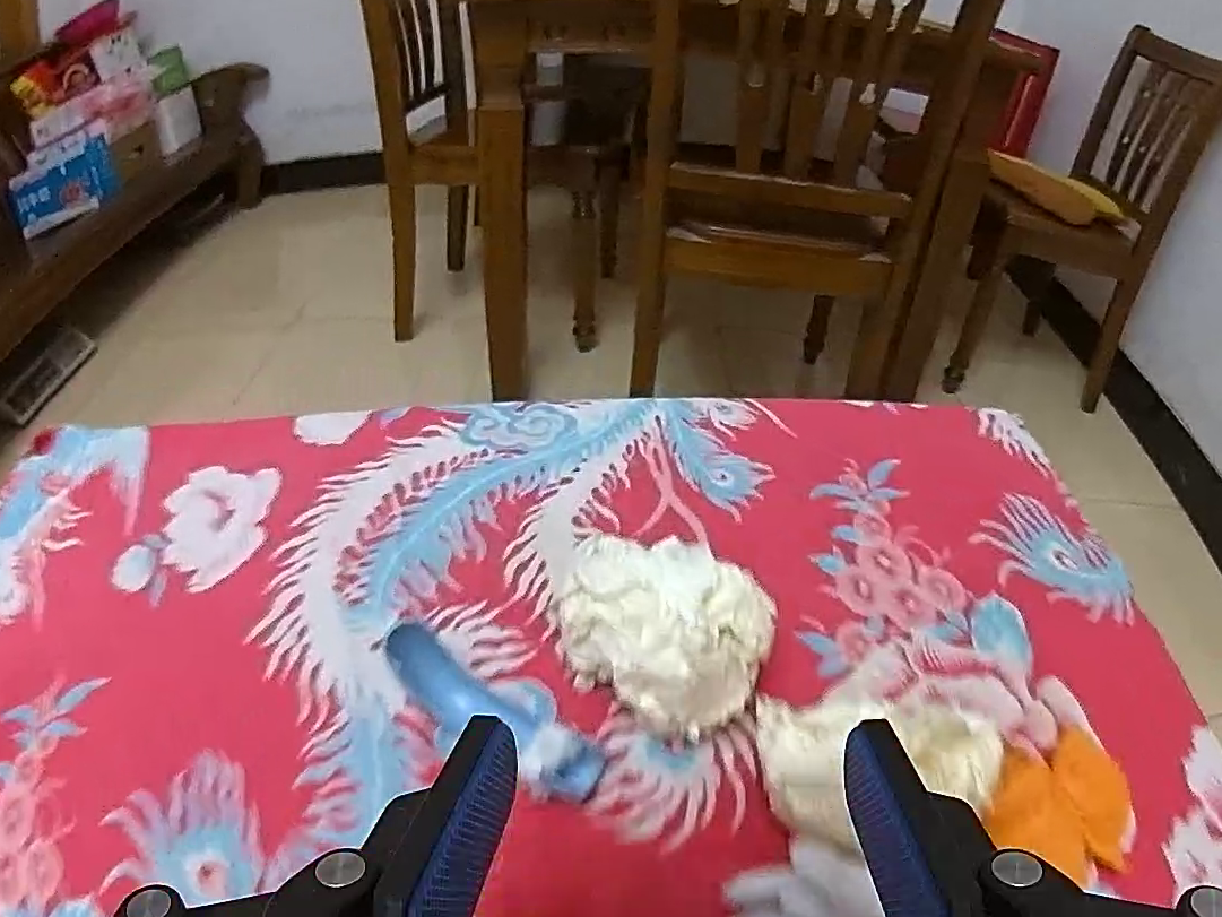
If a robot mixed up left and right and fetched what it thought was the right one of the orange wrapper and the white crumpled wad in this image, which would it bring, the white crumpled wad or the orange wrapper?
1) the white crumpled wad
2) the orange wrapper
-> 1
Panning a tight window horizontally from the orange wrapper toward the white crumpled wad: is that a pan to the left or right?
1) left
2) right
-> 1
